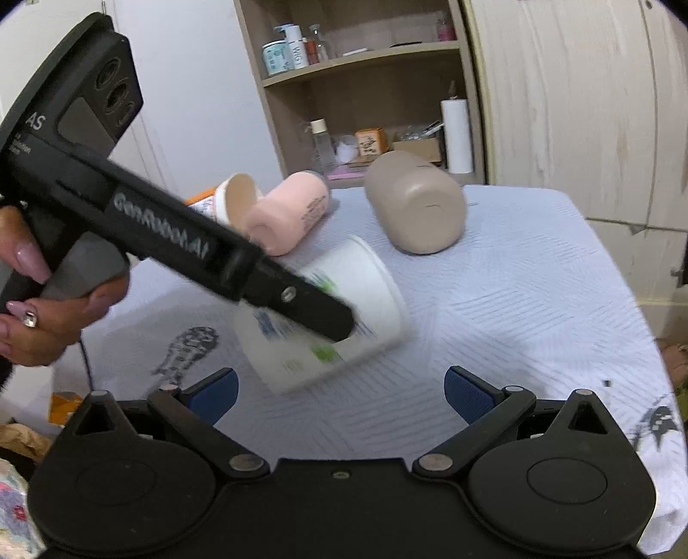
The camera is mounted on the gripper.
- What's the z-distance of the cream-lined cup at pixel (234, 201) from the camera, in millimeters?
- 350 mm.
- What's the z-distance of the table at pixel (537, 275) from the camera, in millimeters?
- 219 mm.
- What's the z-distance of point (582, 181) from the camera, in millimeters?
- 474 mm.
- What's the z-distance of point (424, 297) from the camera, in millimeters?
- 228 mm.
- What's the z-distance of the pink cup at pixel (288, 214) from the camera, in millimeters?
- 299 mm.
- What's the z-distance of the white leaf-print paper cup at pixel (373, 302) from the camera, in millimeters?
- 140 mm.
